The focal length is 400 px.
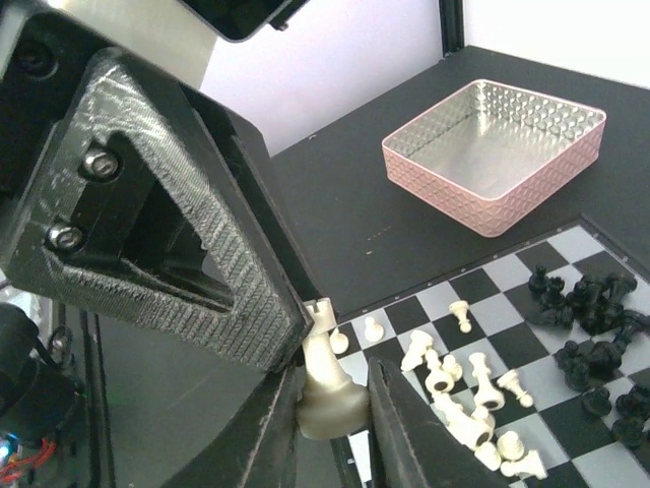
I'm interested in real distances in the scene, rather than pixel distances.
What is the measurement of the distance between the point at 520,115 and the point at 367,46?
313 mm

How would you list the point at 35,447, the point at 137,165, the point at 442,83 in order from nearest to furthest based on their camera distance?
the point at 137,165 < the point at 35,447 < the point at 442,83

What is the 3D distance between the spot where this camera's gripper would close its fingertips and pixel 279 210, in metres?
0.047

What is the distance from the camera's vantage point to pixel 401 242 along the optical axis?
16.77 inches

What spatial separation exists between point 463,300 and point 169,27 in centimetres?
30.0

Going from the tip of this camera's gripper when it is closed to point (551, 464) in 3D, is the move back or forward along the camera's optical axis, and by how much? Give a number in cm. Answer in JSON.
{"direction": "forward", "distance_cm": 14.7}

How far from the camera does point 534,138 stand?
0.471m

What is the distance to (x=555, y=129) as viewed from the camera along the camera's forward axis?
1.496 ft

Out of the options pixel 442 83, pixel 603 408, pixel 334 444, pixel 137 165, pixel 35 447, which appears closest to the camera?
pixel 137 165

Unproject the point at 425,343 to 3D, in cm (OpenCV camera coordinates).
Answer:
(8.1, 7.6, 30.9)

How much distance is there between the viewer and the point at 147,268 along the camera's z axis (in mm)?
124

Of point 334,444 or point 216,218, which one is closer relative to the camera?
point 216,218

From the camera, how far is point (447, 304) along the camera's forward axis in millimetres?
341

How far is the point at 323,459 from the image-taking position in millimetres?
299

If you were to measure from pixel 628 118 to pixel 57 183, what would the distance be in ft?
1.870

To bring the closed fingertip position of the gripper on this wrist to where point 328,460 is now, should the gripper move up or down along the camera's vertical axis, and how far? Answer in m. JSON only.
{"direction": "down", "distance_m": 0.128}

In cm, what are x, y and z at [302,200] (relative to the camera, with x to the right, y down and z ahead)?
(-2.5, -5.9, 52.9)

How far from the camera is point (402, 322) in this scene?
341mm

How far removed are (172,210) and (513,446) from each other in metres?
0.255

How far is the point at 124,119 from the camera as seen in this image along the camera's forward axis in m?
0.088

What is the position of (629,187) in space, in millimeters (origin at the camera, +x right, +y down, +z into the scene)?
(303, -57, 387)

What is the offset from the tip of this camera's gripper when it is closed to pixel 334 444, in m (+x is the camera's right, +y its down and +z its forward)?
(0.007, 0.113, 0.195)

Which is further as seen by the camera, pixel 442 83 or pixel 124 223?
pixel 442 83

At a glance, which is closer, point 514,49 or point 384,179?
point 384,179

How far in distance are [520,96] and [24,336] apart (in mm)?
574

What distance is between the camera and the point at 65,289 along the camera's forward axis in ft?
0.316

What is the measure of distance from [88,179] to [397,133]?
17.03 inches
